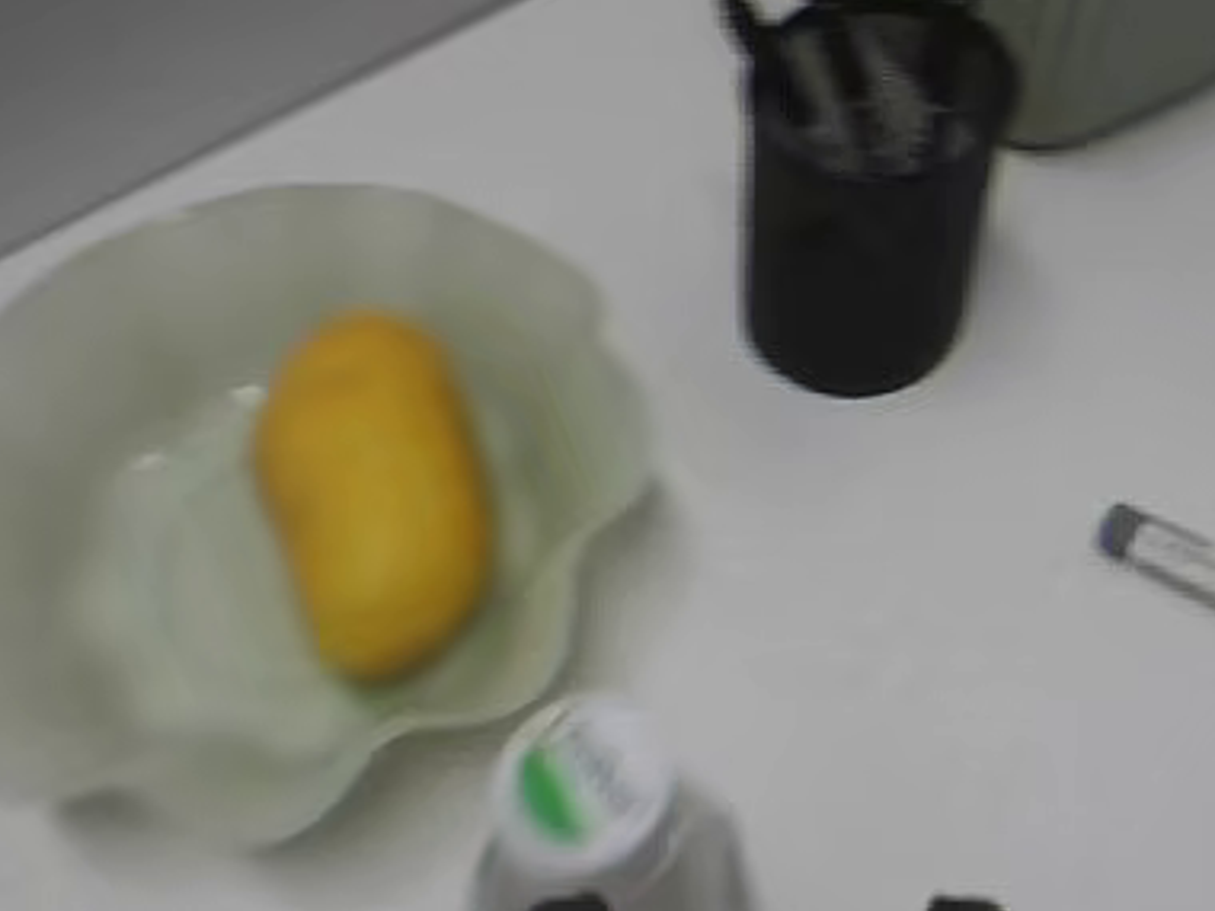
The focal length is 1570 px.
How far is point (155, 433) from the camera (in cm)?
50.0
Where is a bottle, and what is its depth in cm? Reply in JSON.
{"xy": [596, 816], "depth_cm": 26.1}
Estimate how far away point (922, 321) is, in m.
0.492
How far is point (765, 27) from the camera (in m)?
0.454
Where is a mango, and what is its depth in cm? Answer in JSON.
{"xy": [369, 474], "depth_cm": 43.9}
